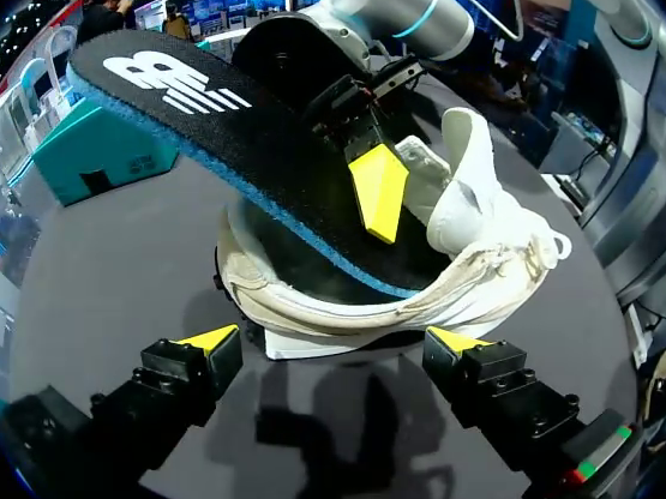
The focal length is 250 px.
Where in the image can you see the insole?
[209, 114]

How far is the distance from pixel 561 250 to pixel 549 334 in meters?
0.129

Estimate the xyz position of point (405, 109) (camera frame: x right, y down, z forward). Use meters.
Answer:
(0.134, -0.262, 0.411)

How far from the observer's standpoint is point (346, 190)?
0.113 m

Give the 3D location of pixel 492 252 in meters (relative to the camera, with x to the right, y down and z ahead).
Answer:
(0.086, 0.002, 0.117)

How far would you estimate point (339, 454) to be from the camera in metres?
0.138

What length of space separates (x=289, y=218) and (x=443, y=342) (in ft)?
0.258

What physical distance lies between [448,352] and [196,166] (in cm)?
36.9

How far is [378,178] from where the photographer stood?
0.106 meters

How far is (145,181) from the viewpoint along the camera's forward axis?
0.300m

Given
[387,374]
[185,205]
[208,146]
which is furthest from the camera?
[185,205]

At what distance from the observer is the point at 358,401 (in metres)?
0.162

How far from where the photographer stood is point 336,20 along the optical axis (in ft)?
0.558

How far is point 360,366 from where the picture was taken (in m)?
0.177

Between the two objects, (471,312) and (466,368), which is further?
(471,312)

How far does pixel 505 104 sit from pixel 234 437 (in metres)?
4.023

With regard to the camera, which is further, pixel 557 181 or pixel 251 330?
pixel 557 181

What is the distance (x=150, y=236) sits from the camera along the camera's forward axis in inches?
9.56
